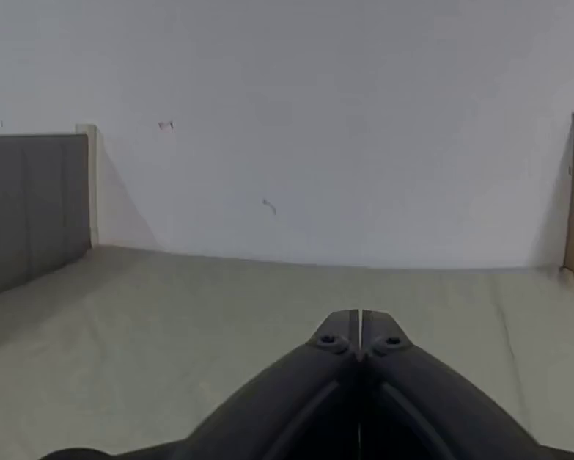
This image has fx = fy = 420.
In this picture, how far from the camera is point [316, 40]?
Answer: about 109.9 cm
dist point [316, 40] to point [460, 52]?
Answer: about 42.7 cm
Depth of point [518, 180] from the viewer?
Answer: about 110.5 cm
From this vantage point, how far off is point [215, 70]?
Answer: about 116.3 cm
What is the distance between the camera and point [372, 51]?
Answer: about 108.3 cm
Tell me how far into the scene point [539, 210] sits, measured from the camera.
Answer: about 111.6 cm
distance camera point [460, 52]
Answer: about 104.3 cm
